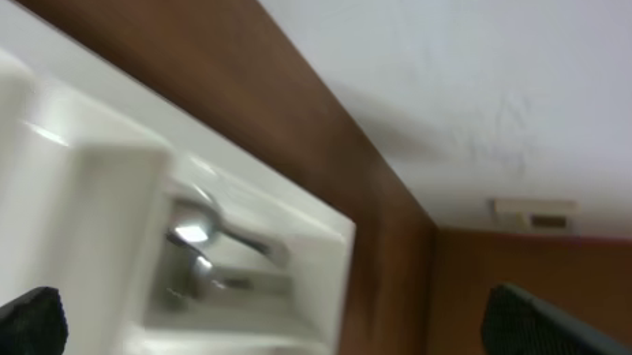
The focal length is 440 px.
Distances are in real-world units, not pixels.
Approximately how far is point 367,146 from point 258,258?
1.007 ft

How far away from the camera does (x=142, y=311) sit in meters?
0.23

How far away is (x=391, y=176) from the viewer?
725 millimetres

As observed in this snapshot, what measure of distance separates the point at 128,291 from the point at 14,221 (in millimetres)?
66

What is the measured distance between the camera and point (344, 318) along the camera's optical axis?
0.56 metres

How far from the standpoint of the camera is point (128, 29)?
0.27 metres

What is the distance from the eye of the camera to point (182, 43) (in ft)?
1.03

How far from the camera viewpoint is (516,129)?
560mm

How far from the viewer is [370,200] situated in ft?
2.12

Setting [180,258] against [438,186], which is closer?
[180,258]

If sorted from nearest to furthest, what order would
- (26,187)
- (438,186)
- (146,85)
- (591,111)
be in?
1. (26,187)
2. (146,85)
3. (591,111)
4. (438,186)

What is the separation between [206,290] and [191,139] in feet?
0.41

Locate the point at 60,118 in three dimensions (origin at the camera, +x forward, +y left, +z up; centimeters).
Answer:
(20.6, 12.6, 2.9)

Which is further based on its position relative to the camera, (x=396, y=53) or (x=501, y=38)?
(x=396, y=53)

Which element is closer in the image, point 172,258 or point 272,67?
point 172,258

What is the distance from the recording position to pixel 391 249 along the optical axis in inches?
28.40

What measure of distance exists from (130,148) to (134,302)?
0.08m

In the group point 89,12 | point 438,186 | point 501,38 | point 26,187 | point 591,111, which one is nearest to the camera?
point 26,187

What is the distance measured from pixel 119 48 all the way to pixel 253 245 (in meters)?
0.19

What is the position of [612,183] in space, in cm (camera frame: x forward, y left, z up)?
(66.3, -41.7, -0.8)

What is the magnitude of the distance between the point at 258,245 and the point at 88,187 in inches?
6.92

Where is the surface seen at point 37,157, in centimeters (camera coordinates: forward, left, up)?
(21.7, 14.5, 1.0)

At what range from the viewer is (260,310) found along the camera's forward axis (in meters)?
0.38
